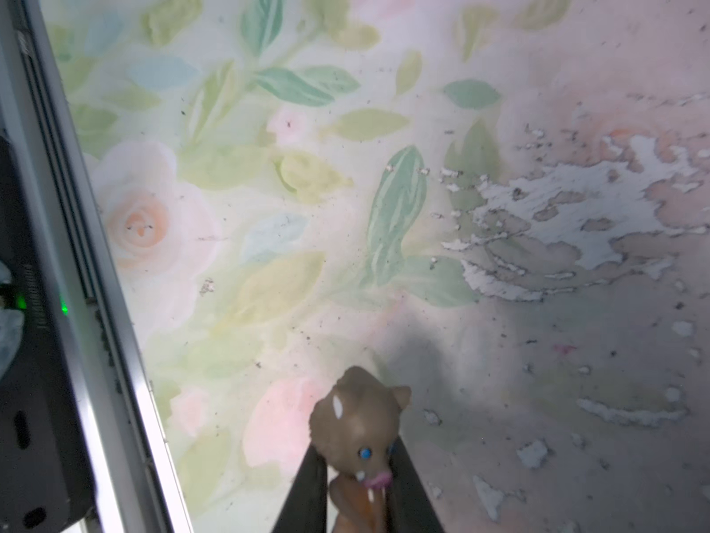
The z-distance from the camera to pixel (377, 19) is 16.5 cm.
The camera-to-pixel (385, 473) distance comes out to 7.8 cm.
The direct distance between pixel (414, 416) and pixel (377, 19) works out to 18.7 cm.
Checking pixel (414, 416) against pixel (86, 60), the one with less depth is pixel (414, 416).
